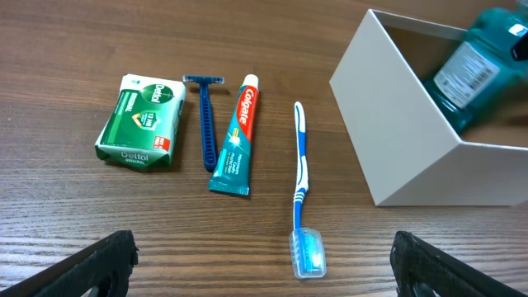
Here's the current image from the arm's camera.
Operator: What translation, sideways and vertical only, points the jaws at the blue bottle?
Robot: 24.1 centimetres to the right, 2.1 centimetres up
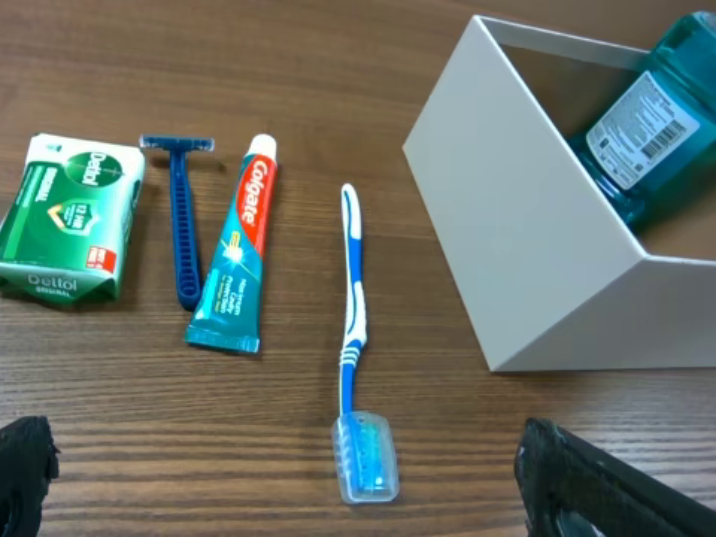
Operator: What translation, sideways and vertical only, points the jaws at the blue bottle?
Robot: 23.5 centimetres to the right, 0.7 centimetres up
